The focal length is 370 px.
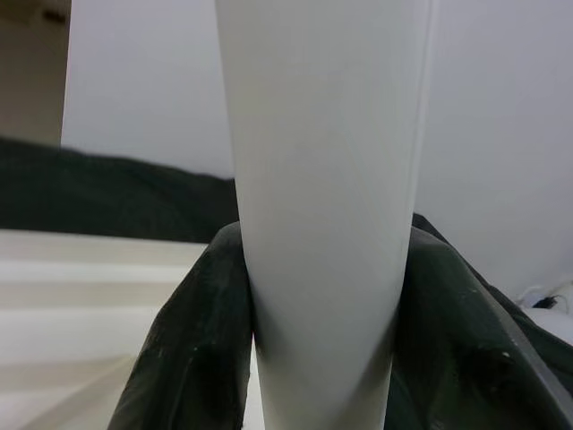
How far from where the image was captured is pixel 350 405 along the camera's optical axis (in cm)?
7.5

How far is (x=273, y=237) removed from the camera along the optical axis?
64 millimetres

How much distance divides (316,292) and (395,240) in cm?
1.6

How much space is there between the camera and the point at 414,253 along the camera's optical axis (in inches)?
2.72

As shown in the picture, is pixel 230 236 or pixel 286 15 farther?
pixel 230 236

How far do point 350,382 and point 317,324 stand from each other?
1.6 cm

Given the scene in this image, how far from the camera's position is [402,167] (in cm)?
6.0

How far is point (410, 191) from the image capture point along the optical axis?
0.208 feet

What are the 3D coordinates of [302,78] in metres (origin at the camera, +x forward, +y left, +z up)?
(0.056, -0.002, 0.021)

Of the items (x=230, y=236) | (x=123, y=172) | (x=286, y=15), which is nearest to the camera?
(x=286, y=15)

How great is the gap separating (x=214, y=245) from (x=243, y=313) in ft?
0.06

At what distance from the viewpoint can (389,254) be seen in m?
0.06

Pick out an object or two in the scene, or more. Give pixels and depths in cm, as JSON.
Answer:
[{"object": "leg", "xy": [322, 179], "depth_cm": 5.8}]

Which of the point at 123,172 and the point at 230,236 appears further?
the point at 123,172

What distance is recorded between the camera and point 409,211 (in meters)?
0.07

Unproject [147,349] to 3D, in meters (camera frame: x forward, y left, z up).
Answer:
(0.058, 0.023, -0.022)

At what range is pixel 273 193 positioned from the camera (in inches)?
2.42
